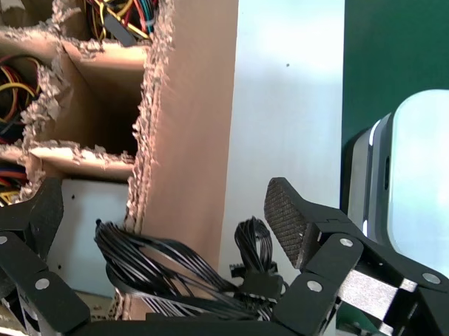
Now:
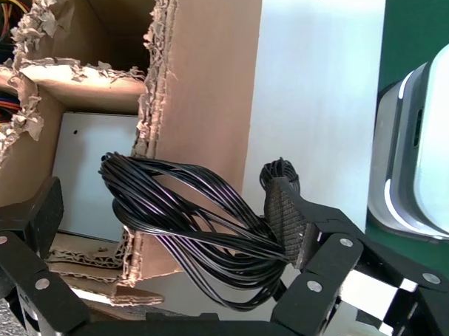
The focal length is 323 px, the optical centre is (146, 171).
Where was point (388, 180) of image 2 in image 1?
[365, 221]
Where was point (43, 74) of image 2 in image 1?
[48, 153]
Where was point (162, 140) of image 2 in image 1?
[147, 217]
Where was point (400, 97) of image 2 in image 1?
[370, 144]
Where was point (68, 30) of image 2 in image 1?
[68, 109]
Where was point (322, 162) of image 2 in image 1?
hidden
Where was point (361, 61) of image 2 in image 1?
[325, 121]
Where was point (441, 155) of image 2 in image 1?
[410, 198]
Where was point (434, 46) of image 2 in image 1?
[399, 95]
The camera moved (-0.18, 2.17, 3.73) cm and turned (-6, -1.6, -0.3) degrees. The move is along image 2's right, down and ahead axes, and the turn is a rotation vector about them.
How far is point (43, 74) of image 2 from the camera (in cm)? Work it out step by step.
Match in image 1: (48, 153)
Lens distortion: small
Corrected for the turn = (48, 153) rotated by (6, 1.6, 0.3) degrees = (57, 119)
Parallax in y = 119 - 74 = 45 px
Pixels from centre = 119 - 171 = -52 px
Depth = (focal length * move down - pixels from centre * move ahead) / parallax = (323 * 2.17 - (-52) * 3.73) / 45 = (700.91 - (-193.96)) / 45 = 894.87 / 45 = 19.9 cm
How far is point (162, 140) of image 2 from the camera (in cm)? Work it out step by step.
Match in image 1: (147, 217)
Lens distortion: small
Corrected for the turn = (147, 217) rotated by (6, 1.6, 0.3) degrees = (156, 183)
Parallax in y = 183 - 140 = 43 px
Pixels from centre = 183 - 171 = 12 px
Depth = (focal length * move down - pixels from centre * move ahead) / parallax = (323 * 2.17 - 12 * 3.73) / 43 = (700.91 - 44.76) / 43 = 656.15 / 43 = 15.3 cm
